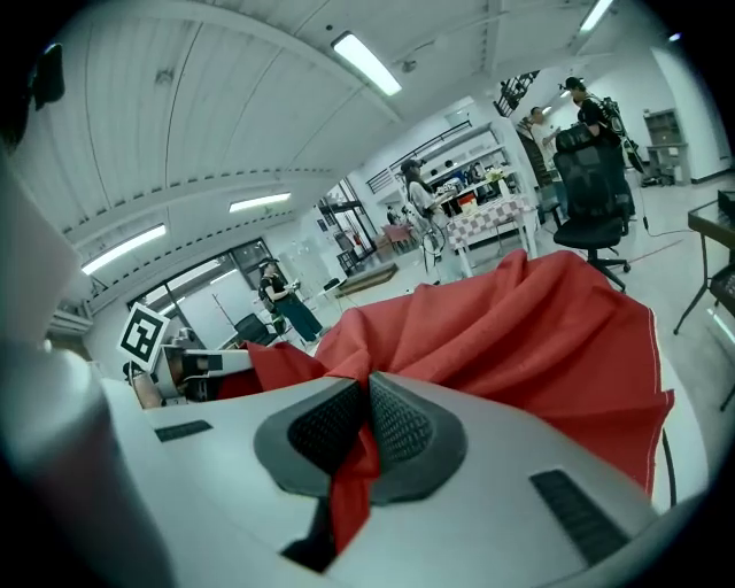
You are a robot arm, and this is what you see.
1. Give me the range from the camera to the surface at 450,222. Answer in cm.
Around 161.6 cm
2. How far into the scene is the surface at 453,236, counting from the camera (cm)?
Around 164.0 cm
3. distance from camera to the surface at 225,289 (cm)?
Around 323.0 cm
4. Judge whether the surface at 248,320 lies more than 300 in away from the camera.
Nope
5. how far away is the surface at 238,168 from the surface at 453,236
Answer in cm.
Around 290.7 cm
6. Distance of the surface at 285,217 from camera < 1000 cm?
Yep
